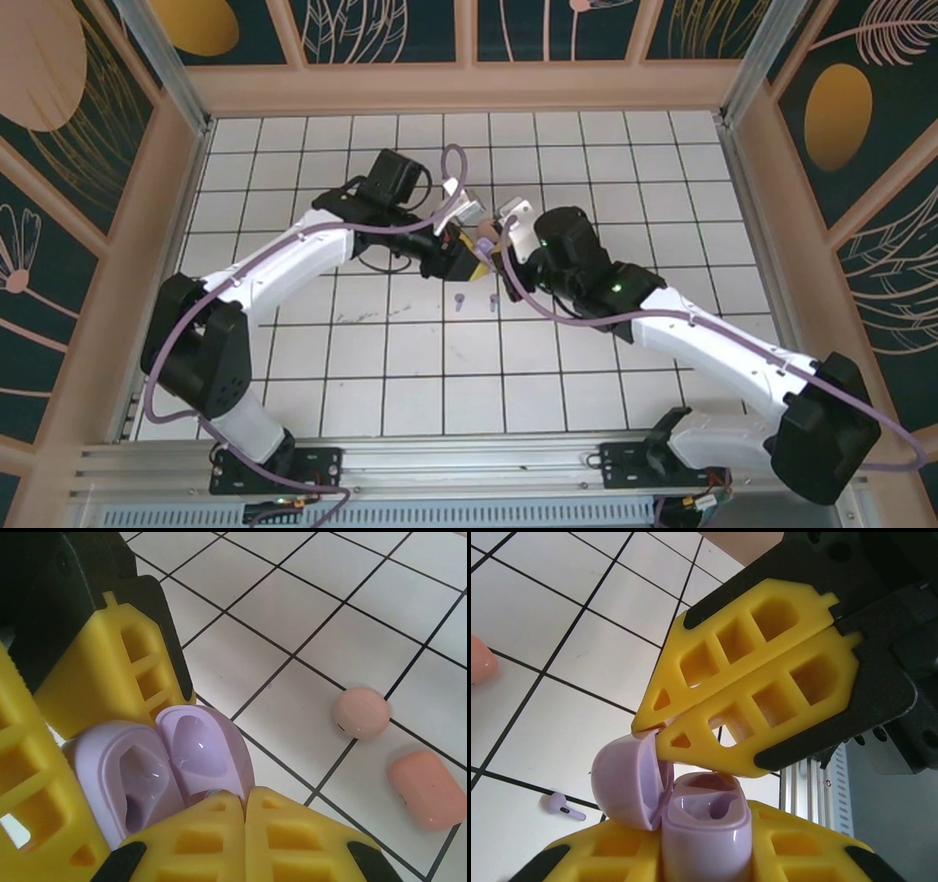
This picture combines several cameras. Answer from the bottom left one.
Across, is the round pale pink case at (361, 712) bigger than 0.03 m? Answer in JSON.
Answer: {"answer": true}
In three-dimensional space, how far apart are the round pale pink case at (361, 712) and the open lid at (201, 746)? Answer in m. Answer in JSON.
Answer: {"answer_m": 0.235}
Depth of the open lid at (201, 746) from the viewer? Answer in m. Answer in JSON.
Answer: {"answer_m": 0.086}
